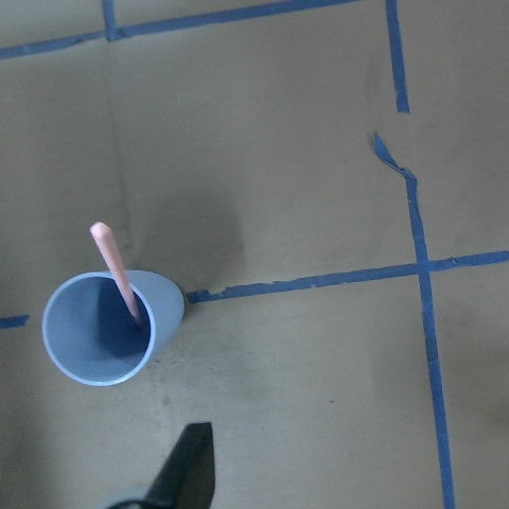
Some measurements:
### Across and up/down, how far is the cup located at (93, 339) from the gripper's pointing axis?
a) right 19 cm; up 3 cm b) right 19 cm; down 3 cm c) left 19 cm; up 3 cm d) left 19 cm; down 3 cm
d

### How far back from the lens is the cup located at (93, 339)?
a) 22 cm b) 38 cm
b

